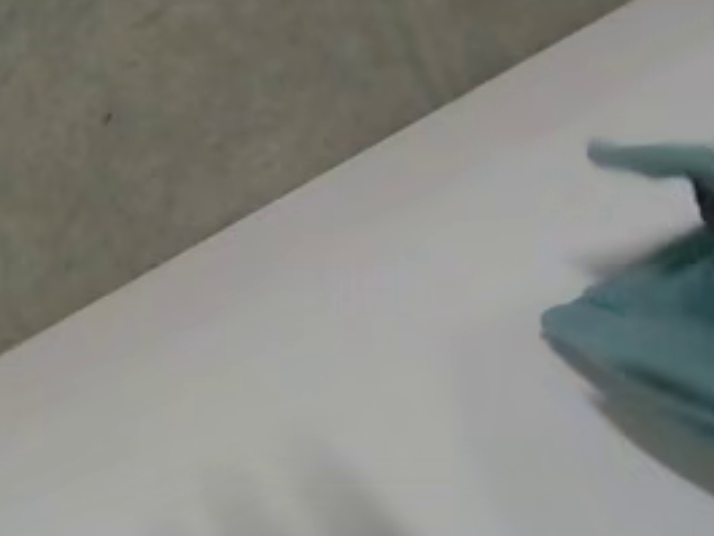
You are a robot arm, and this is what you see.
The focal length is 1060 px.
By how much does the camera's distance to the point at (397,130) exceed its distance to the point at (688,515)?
Roughly 0.451 m farther from the camera.

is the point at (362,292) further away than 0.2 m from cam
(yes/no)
Yes

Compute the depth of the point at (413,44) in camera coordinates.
Around 0.710 m.

